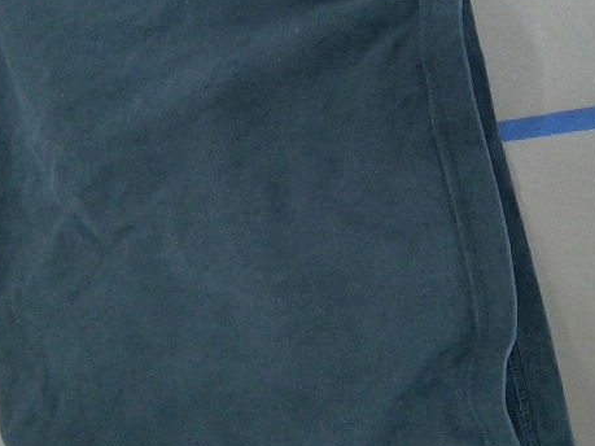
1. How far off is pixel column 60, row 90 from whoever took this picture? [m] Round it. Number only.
0.38
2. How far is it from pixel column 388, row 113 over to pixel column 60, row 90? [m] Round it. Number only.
0.21
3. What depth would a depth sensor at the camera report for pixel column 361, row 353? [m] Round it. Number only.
0.30
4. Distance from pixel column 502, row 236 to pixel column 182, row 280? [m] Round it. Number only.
0.18
